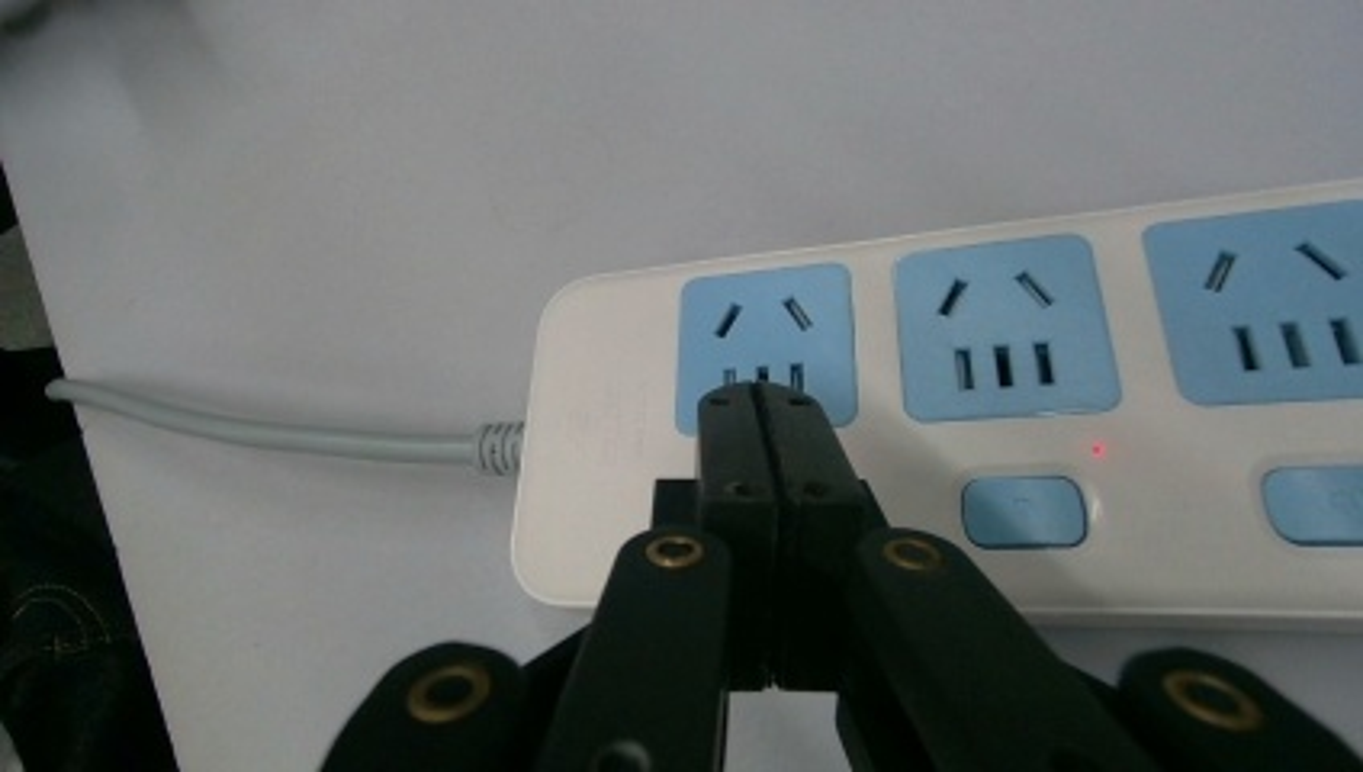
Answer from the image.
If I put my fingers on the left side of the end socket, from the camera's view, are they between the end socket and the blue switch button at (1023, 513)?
no
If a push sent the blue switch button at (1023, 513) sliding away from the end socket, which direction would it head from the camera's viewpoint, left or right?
right
